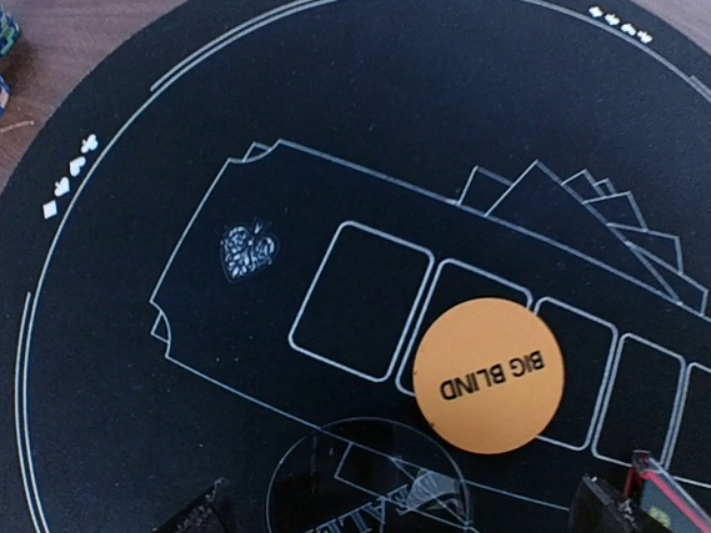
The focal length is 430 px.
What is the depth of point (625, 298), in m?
0.142
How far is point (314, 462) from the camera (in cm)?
11.8
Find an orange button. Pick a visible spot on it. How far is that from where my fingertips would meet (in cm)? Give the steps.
Where the fingertips would meet: at (409, 513), depth ≈ 9.2 cm
Orange button: at (489, 376), depth ≈ 12.7 cm
Forward = object depth − fingertip depth = 12.7 − 9.2 = 3.5 cm
Right of the fingertips ≈ 2.5 cm
Down from the fingertips ≈ -2.7 cm
Distance = √(forward² + right² + down²) = √(3.5² + 2.5² + (-2.7)²) = 5.1 cm
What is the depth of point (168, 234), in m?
0.132
